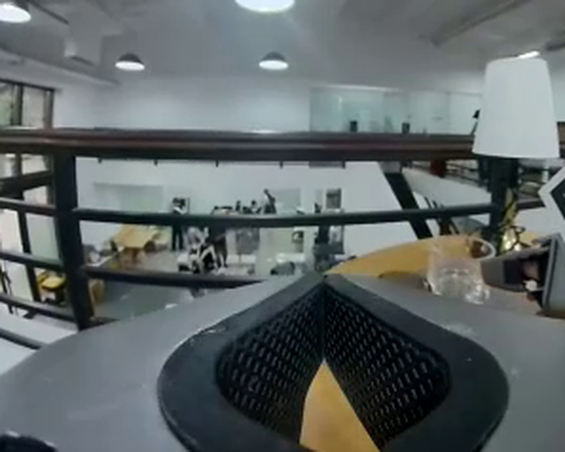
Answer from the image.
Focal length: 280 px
1. depth of pixel x=127, y=46
(in cm) Roughly is fine.
431 cm
2. By how much does the camera's distance to pixel x=63, y=236 exceed its distance to pixel x=408, y=357 (cm)? Roughly is fine.
70 cm
3. Compared with pixel x=291, y=198, is pixel x=311, y=327 closer to the camera?
yes
